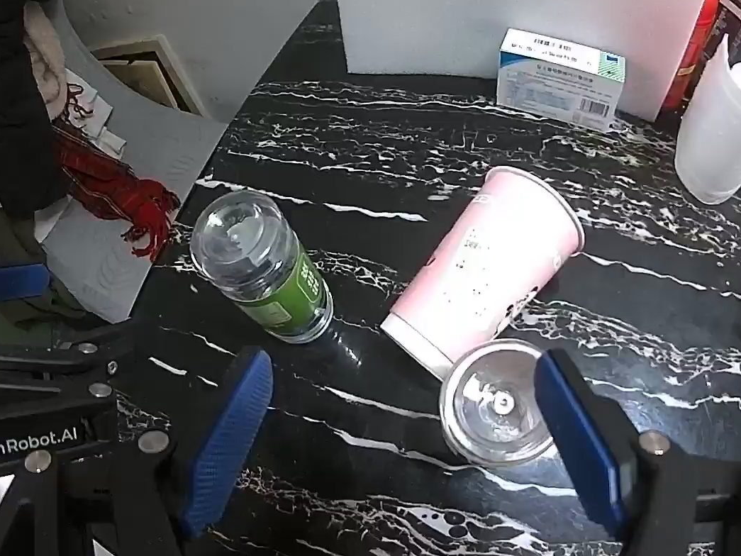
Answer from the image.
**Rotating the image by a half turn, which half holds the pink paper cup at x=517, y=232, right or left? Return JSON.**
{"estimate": "left"}

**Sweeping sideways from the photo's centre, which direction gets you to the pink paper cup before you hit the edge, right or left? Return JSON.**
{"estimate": "right"}

